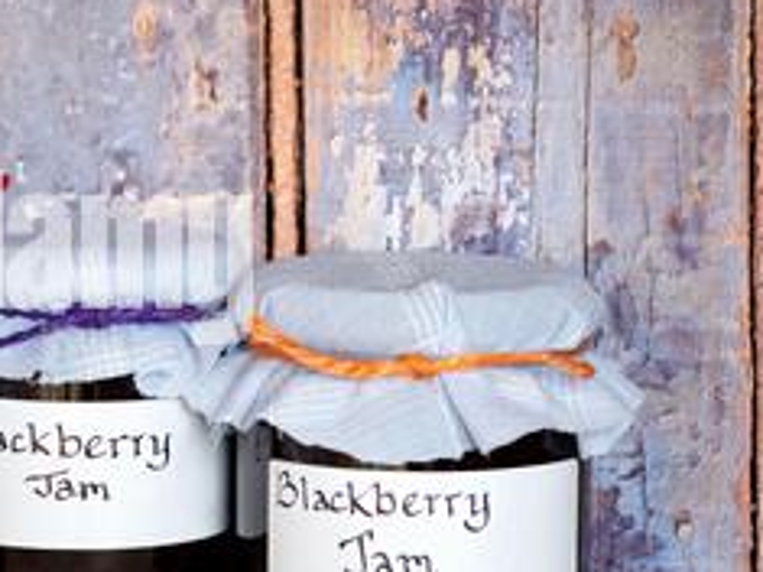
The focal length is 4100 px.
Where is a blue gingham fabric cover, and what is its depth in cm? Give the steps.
Position in the image: (430, 329)
Edges: (196, 378), (621, 372)
Apparent size = sqrt((621 - 196)**2 + (378 - 372)**2) = 425 px
Actual size ~ 10.1 cm
Distance = focal length * actual size / apparent size = 4100 * 10.1 / 425 = 97.4 cm
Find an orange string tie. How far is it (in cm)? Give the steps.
Position in the image: (404, 362)
Edges: (251, 349), (592, 368)
Apparent size = sqrt((592 - 251)**2 + (368 - 349)**2) = 342 px
Actual size ~ 8.2 cm
Distance = focal length * actual size / apparent size = 4100 * 8.2 / 342 = 98.3 cm
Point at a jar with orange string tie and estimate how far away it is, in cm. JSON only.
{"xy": [417, 466], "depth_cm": 96.7}
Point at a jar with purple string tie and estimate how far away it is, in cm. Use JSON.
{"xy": [82, 450], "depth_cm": 99.6}
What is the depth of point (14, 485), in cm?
100.2
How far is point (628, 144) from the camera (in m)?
1.048
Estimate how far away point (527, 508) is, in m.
0.975
